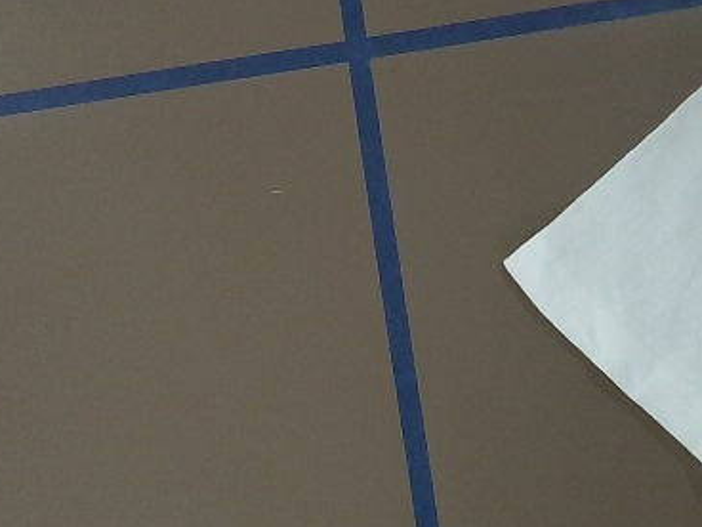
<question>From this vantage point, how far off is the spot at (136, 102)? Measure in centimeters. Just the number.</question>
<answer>40.9</answer>
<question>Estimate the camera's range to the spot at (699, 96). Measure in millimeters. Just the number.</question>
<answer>393</answer>
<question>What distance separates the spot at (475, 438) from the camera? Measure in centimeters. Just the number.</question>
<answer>38.7</answer>
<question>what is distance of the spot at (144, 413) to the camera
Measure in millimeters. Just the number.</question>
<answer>398</answer>
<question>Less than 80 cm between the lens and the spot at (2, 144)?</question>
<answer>Yes</answer>
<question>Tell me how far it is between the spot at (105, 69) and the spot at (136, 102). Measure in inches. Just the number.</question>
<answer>0.8</answer>
